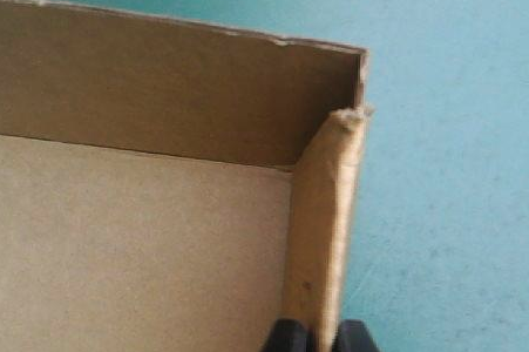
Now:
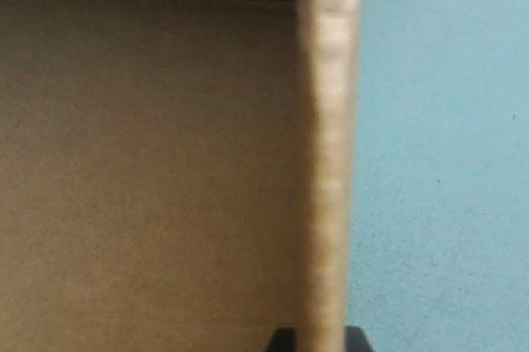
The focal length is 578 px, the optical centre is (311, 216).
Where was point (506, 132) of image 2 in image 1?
out of view
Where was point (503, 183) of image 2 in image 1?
out of view
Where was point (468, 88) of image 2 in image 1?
out of view
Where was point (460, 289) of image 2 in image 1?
out of view
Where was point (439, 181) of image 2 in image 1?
out of view
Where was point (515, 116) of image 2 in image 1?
out of view
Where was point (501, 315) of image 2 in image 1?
out of view
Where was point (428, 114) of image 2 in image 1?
out of view
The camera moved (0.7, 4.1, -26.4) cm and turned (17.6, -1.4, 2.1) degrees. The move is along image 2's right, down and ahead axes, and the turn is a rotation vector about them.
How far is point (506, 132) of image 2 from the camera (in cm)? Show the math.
Match in image 1: out of view, so can't triangulate
Depth ≈ 47.7 cm
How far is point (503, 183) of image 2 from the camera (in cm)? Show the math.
Match in image 1: out of view, so can't triangulate
Depth ≈ 46.2 cm
